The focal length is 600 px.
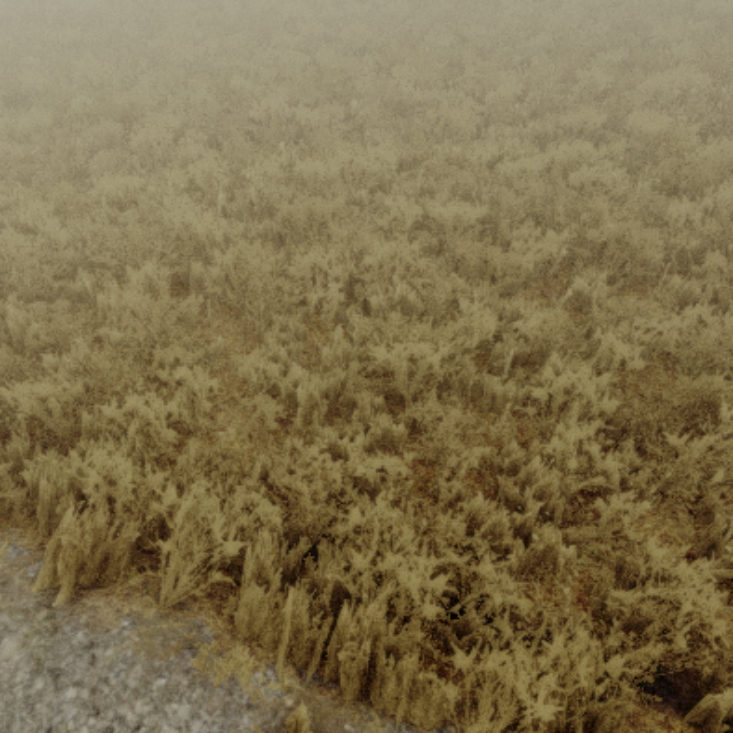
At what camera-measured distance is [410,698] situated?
120 inches

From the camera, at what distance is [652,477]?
476 centimetres

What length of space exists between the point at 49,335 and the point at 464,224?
4417mm

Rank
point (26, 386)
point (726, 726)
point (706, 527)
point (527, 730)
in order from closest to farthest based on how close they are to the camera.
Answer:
point (527, 730)
point (726, 726)
point (26, 386)
point (706, 527)

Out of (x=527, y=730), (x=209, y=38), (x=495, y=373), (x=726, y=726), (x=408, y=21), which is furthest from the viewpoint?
(x=408, y=21)

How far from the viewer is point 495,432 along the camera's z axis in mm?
4839

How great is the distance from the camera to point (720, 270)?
6622 millimetres

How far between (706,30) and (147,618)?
13.5 meters

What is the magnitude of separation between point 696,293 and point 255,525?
4.79m

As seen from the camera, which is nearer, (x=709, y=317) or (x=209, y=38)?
(x=709, y=317)

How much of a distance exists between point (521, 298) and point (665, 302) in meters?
1.52

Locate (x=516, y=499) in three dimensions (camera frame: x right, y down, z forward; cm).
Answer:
(100, 93, 427)

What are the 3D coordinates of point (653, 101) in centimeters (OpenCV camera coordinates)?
(409, -384, 964)

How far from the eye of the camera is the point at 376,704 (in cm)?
303

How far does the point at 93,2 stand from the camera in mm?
14154

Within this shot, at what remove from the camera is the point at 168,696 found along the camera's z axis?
108 inches

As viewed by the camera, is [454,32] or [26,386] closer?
[26,386]

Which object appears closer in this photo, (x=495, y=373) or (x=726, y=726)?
(x=726, y=726)

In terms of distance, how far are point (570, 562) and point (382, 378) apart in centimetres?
189

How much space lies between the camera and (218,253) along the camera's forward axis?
5682 millimetres

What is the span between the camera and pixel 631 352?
5318 millimetres

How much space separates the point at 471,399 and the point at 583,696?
8.78 feet

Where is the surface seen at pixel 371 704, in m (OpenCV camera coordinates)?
(0.01, 1.76, 3.04)
